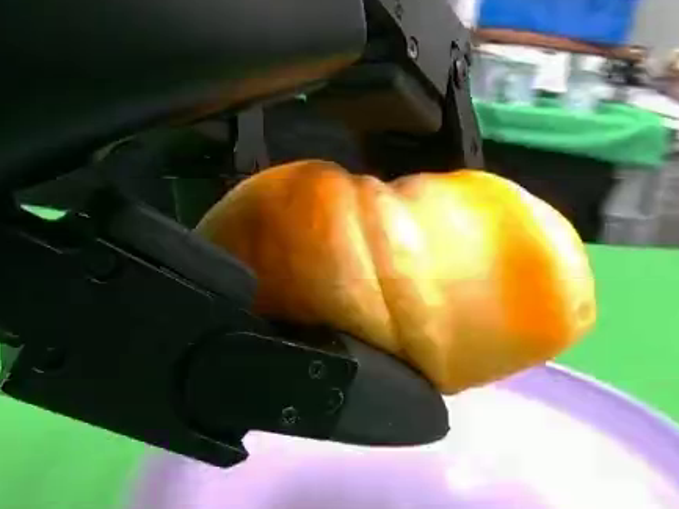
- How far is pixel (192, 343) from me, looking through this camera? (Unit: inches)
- About 3.5 inches
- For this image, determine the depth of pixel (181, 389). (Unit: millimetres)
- About 90 millimetres
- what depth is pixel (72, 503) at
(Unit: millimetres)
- About 213 millimetres
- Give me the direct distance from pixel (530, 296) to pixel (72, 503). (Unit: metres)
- About 0.174 metres
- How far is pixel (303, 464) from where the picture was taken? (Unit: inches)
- About 9.2 inches
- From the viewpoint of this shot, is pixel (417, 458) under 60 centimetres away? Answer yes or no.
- Yes
